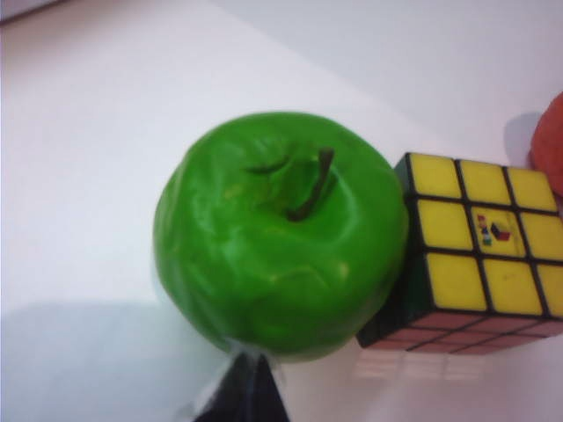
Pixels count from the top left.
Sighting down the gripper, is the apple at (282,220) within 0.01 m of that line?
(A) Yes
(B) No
(B) No

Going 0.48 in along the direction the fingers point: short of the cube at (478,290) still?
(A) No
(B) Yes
(B) Yes

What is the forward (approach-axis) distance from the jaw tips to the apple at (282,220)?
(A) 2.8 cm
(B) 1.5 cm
(A) 2.8 cm

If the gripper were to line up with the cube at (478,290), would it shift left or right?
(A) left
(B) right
(B) right

